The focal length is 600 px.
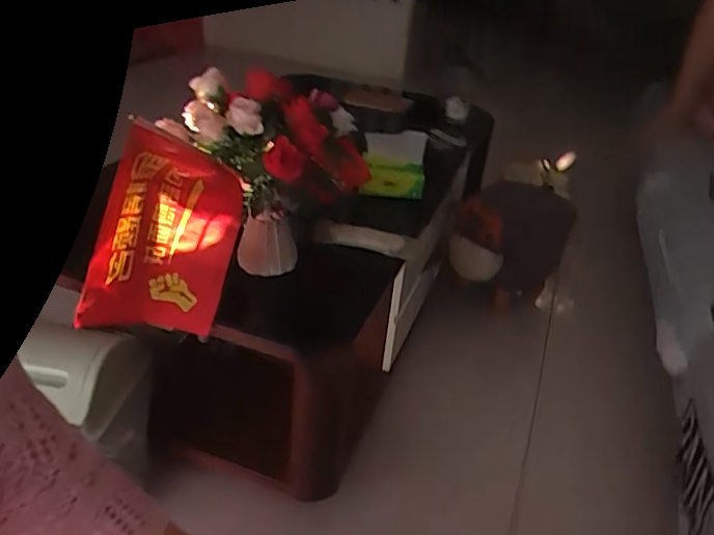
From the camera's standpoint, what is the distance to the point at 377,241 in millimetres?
1044

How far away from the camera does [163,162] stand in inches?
30.74

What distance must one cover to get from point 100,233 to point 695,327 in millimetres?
938

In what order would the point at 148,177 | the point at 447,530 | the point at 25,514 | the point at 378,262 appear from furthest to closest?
1. the point at 447,530
2. the point at 378,262
3. the point at 148,177
4. the point at 25,514

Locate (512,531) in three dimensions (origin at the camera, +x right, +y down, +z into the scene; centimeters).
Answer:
(35.8, 61.0, 137.8)

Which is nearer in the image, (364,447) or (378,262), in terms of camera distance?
(378,262)

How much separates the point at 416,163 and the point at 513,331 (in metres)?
0.55

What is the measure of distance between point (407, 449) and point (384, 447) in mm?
56

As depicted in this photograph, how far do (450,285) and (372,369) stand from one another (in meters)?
0.41

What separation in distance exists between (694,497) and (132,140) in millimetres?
900

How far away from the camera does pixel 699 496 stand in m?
0.84

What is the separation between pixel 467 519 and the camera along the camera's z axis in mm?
1405

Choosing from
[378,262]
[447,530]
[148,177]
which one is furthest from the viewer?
[447,530]

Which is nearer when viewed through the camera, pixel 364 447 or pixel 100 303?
pixel 100 303

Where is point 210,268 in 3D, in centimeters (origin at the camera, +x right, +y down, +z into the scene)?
(-21.3, 0.1, 86.5)

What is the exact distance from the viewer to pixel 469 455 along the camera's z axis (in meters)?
1.43

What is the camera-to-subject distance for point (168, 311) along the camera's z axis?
33.82 inches

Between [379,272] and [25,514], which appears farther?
[379,272]

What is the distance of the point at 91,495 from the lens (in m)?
0.27

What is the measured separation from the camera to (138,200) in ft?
2.57

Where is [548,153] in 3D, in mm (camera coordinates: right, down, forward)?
(791, -469, 2465)

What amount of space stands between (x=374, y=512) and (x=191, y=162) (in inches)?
39.22

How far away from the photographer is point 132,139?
2.411ft
